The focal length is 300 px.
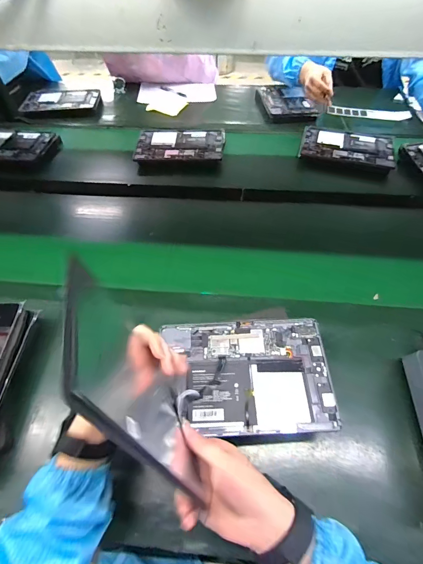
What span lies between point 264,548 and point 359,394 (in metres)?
0.31

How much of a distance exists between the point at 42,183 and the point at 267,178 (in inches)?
25.27

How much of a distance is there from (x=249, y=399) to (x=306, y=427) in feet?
0.28

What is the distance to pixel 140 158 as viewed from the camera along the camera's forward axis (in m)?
0.87

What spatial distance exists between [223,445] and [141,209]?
40.33 inches

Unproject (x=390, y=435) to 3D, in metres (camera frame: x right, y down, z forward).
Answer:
(0.275, 0.237, 0.468)

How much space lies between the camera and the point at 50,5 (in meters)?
0.26

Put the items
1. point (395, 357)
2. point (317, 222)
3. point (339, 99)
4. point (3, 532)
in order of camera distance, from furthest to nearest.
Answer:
point (339, 99) > point (317, 222) > point (395, 357) > point (3, 532)

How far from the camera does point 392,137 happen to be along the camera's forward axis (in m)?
0.93

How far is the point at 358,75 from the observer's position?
3.947 ft

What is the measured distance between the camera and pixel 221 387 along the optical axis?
445 millimetres

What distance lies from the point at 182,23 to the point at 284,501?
1.527 ft

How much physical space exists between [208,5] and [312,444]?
546mm

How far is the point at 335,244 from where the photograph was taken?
85.8 cm

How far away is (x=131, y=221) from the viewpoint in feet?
4.05

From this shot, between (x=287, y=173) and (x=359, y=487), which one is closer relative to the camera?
(x=359, y=487)

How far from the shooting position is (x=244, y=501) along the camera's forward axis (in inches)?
12.04

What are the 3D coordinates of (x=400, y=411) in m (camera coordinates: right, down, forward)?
(0.301, 0.205, 0.483)

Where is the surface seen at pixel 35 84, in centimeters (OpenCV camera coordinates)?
(-74.0, -83.0, 128.0)

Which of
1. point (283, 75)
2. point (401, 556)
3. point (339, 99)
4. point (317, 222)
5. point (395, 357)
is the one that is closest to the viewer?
point (401, 556)

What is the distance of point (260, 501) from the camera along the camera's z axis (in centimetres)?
30.6

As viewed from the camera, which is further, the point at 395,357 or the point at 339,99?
the point at 339,99

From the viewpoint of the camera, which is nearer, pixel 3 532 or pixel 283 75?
pixel 3 532
